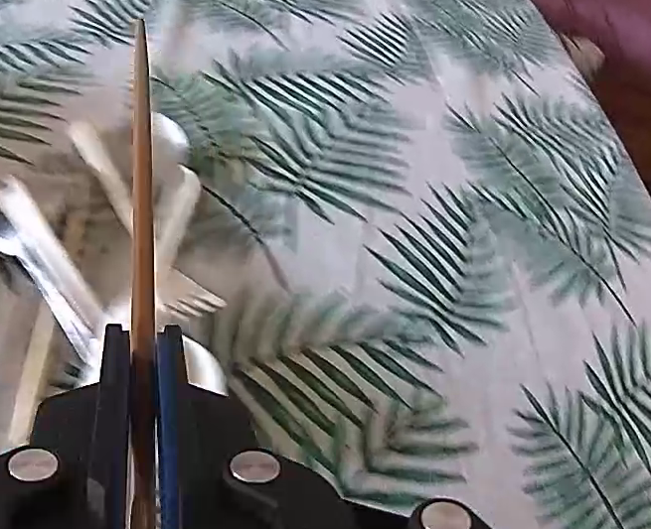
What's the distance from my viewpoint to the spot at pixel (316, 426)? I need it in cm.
24.4 centimetres.
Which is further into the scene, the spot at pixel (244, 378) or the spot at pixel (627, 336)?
The spot at pixel (627, 336).
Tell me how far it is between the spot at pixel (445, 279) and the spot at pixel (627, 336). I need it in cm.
11.7 centimetres.
